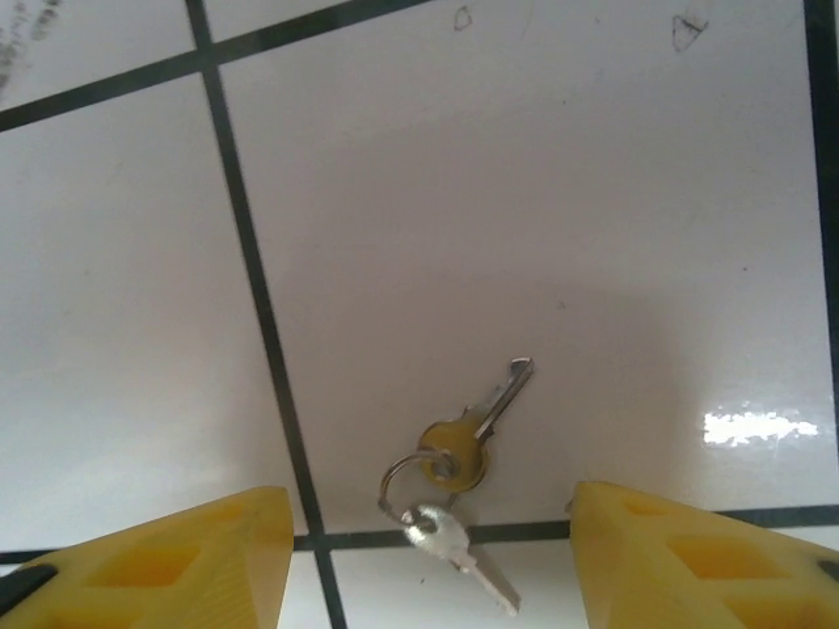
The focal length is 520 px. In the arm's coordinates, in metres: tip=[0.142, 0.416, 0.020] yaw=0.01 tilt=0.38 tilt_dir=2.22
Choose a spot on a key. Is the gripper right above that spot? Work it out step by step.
Key: pixel (479, 421)
Spot straight below the gripper: (439, 490)
Offset right in the image ≈ 0.008 m
Offset up in the image ≈ 0.015 m
Image right, in the arm's axes = (cos(yaw), sin(yaw)) = (cos(0.01), sin(0.01)) = (1.000, 0.010)
Image up, in the arm's axes = (-sin(yaw), cos(yaw)) = (-0.010, 1.000)
Move = offset right × image right + offset up × image up = 0.008 × (1.000, 0.010) + 0.015 × (-0.010, 1.000) = (0.008, 0.015) m
Target = tip + move = (0.142, 0.416) + (0.008, 0.015) = (0.150, 0.431) m
Length of the move = √(0.008² + 0.015²) = 0.017 m
Lined up (within 0.02 m)? 0.017 < 0.02, so yes
